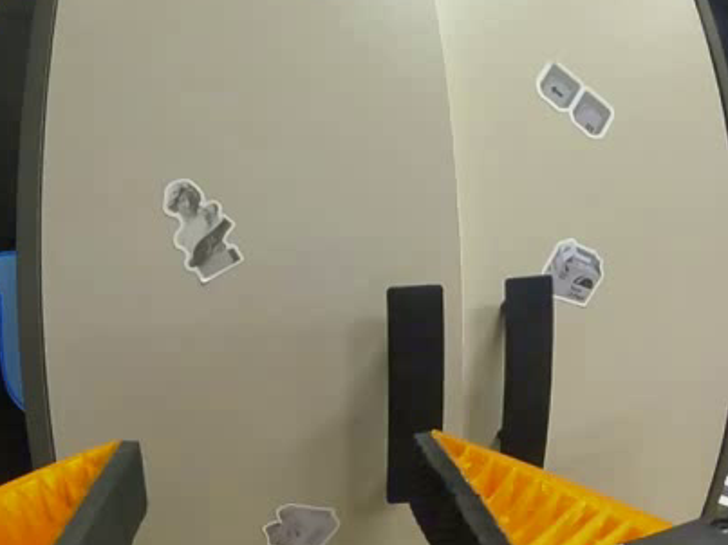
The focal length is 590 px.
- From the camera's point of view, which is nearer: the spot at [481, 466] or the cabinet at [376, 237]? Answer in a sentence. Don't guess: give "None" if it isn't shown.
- The nearer to the camera, of the spot at [481, 466] and the cabinet at [376, 237], is the spot at [481, 466].
